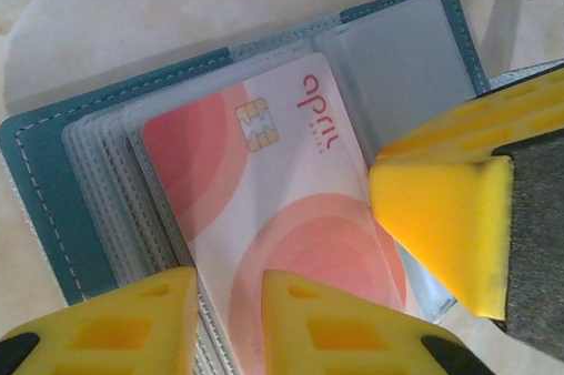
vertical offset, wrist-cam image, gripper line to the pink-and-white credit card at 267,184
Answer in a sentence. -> In the gripper's frame, the pink-and-white credit card at 267,184 sits relative to its pointing line, up or down, at 1.5 cm up.
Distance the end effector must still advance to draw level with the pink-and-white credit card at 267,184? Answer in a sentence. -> Looking down the gripper's axis, the fingertips are behind the pink-and-white credit card at 267,184 by 1.9 cm.
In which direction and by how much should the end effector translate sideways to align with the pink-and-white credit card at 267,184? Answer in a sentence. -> Compared with the fingertips, the pink-and-white credit card at 267,184 sits off to the side by 0.9 cm to the right.
